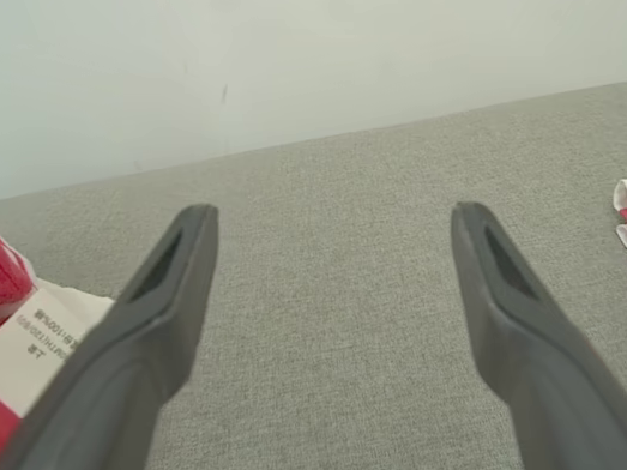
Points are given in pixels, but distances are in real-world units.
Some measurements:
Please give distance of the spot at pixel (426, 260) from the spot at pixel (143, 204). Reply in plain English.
Measured point to point, the spot at pixel (426, 260) and the spot at pixel (143, 204) are 21.0 centimetres apart.
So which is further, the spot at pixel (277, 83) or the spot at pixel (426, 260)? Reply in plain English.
Between the spot at pixel (277, 83) and the spot at pixel (426, 260), the one lying at greater depth is the spot at pixel (277, 83).
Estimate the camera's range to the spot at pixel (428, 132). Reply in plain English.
In this image, the depth of the spot at pixel (428, 132) is roughly 43.2 centimetres.
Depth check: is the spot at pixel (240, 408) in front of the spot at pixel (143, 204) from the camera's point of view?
Yes.
